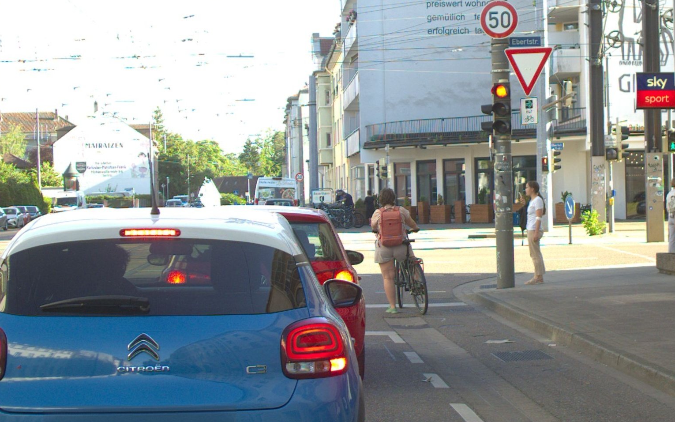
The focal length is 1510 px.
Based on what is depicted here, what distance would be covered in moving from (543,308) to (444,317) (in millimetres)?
1636

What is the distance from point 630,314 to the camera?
17.1 meters

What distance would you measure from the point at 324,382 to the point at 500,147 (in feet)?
212

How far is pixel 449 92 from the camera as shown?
243 ft

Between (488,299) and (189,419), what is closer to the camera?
(189,419)

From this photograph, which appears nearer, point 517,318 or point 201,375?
point 201,375

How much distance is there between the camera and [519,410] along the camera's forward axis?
11151 millimetres

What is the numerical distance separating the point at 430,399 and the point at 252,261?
19.9ft

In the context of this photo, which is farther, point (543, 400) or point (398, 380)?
point (398, 380)

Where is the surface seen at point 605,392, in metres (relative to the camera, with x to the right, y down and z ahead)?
(2.07, 1.39, 11.64)

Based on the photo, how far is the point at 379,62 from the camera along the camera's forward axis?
74.0 metres

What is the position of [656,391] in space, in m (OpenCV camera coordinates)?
(2.48, 1.39, 11.68)

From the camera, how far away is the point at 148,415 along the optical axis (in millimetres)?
5563

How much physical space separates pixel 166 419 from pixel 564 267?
24708mm

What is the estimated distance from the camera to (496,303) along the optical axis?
2110cm

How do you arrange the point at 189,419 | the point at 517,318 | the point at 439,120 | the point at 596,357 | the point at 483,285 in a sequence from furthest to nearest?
the point at 439,120 > the point at 483,285 > the point at 517,318 > the point at 596,357 > the point at 189,419

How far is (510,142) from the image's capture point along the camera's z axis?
6922 cm

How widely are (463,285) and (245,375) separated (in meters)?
20.3

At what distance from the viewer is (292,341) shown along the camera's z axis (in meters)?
5.76

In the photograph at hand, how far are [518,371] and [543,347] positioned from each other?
1.96 m

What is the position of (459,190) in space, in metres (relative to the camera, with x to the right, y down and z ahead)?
(5.85, -0.95, 72.12)

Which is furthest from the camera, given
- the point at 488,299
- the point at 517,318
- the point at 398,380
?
the point at 488,299

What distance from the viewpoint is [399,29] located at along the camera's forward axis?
73.9 meters
